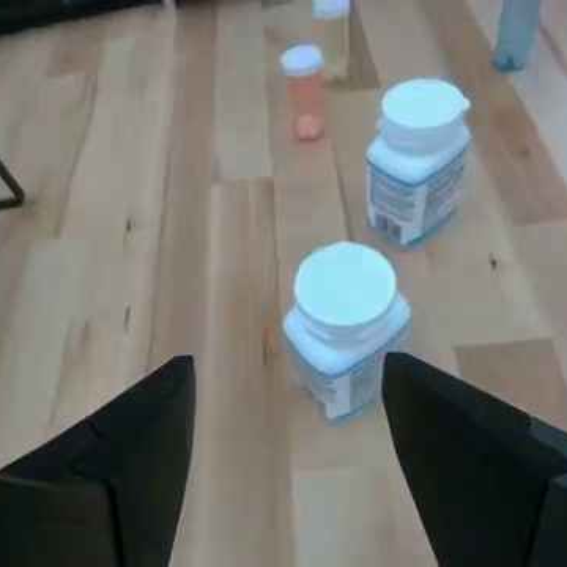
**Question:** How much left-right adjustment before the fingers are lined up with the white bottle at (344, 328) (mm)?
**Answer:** Right 28 millimetres

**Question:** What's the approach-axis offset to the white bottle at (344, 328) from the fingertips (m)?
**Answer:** About 0.08 metres

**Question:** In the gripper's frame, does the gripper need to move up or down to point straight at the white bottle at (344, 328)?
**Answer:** Down

